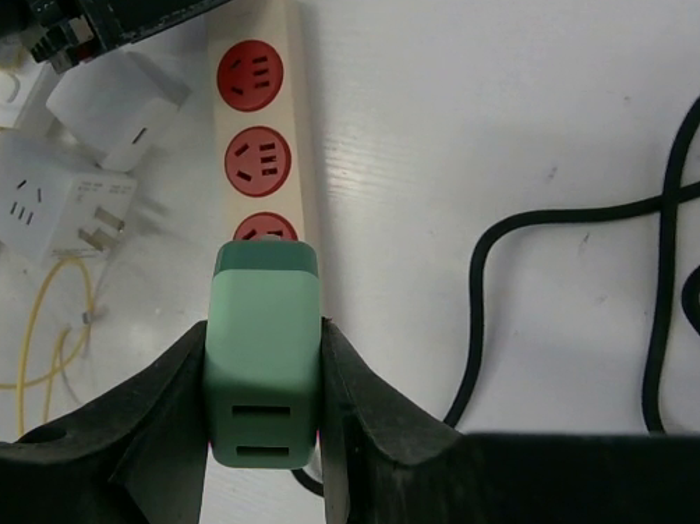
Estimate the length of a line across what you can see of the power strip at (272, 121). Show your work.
True size ≈ 5.0 cm
Edges: (217, 127), (308, 118)
Size in the image = √((308 − 217)² + (127 − 118)²) = 91 px
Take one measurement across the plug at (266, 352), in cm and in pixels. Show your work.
True size ≈ 2.5 cm
Edges: (205, 352), (320, 352)
Size in the image = 320 − 205 = 115 px
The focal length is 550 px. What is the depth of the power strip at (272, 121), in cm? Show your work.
Distance from the camera = focal length × true size / size in the image = 550 × 5.0 / 91 = 30.2 cm
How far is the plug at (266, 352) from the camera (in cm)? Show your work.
Distance from the camera = focal length × true size / size in the image = 550 × 2.5 / 115 = 12.0 cm
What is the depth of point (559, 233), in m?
0.270
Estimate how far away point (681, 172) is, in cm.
24.6
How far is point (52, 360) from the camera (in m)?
0.377
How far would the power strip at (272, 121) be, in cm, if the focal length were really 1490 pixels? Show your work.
Distance from the camera = focal length × true size / size in the image = 1490 × 5.0 / 91 = 81.9 cm
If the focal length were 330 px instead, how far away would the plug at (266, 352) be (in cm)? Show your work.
Distance from the camera = focal length × true size / size in the image = 330 × 2.5 / 115 = 7.2 cm
